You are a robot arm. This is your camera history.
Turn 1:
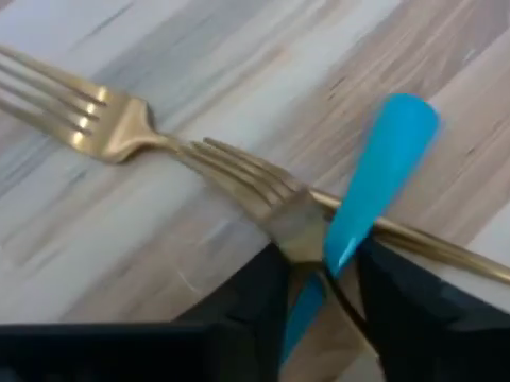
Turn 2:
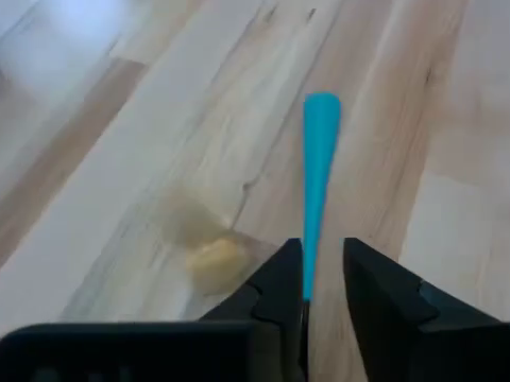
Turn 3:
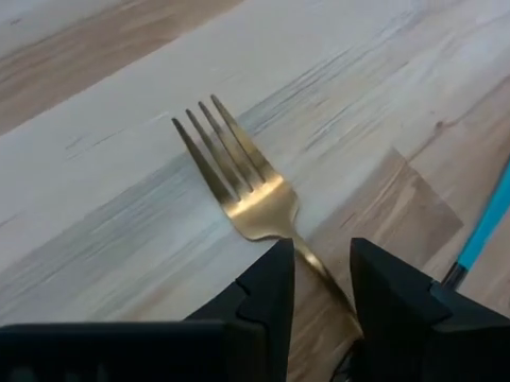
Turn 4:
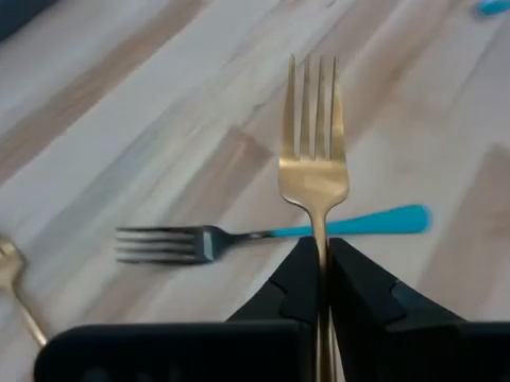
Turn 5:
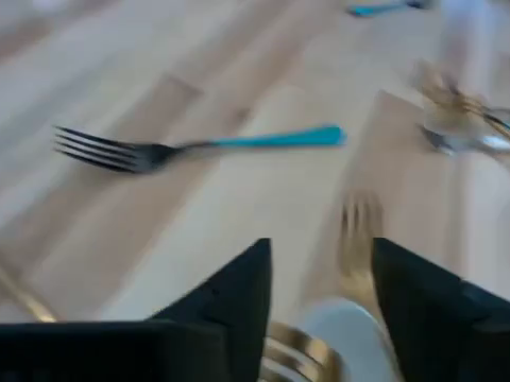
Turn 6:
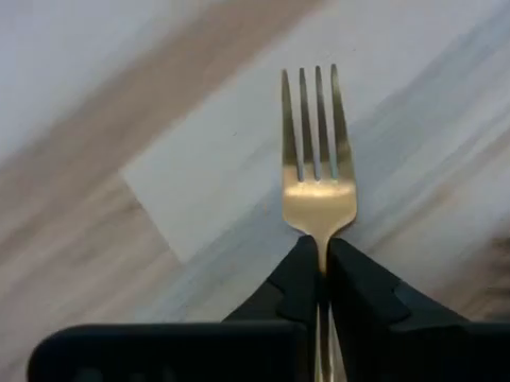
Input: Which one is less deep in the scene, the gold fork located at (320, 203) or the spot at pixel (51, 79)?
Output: The gold fork located at (320, 203).
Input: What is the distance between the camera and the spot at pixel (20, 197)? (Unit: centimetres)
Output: About 14.5 centimetres.
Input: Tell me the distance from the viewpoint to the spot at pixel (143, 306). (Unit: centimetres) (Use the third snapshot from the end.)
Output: About 22.0 centimetres.
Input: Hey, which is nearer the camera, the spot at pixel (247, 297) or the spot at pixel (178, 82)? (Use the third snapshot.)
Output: The spot at pixel (247, 297).
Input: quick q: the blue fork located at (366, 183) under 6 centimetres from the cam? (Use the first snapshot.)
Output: No.
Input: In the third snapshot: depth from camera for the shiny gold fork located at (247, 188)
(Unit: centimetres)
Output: About 12.8 centimetres.
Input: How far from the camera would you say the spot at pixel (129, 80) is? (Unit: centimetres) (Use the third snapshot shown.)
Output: About 14.1 centimetres.
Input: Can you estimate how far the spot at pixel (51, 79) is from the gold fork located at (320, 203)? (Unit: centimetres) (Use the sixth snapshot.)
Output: About 12.4 centimetres.
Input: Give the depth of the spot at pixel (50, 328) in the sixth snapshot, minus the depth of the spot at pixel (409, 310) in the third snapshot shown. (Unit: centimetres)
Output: 7.1 centimetres.
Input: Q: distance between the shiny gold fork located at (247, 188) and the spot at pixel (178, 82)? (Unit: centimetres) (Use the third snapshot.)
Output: About 5.2 centimetres.
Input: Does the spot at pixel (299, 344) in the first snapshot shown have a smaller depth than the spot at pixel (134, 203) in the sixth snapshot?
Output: Yes.
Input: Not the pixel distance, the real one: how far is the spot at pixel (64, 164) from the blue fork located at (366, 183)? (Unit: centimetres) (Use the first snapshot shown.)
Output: About 10.0 centimetres.
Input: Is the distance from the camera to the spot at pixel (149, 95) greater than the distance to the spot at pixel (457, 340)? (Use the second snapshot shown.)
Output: Yes.
